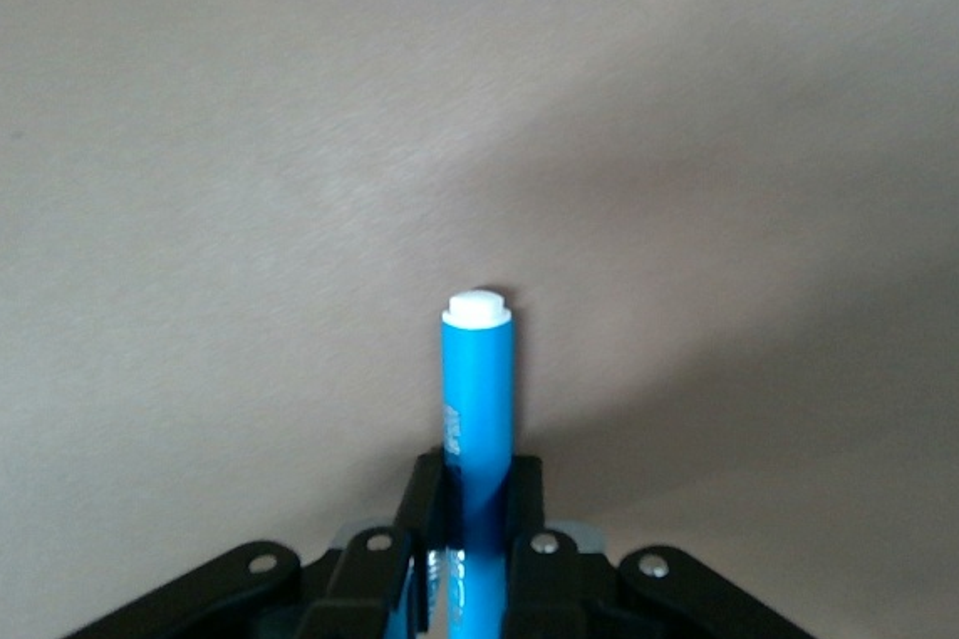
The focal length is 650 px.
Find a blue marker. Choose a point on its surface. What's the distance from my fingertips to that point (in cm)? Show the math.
Where the fingertips would meet: at (482, 497), depth ≈ 16.4 cm
Blue marker: at (478, 329), depth ≈ 14.1 cm
Forward = object depth − fingertip depth = 14.1 − 16.4 = -2.3 cm
Right of the fingertips ≈ 0.1 cm
Down from the fingertips ≈ -4.5 cm
Distance = √(forward² + right² + down²) = √((-2.3)² + 0.1² + (-4.5)²) = 5.1 cm
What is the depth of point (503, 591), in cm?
15.3
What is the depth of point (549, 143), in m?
0.146
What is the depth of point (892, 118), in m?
0.137
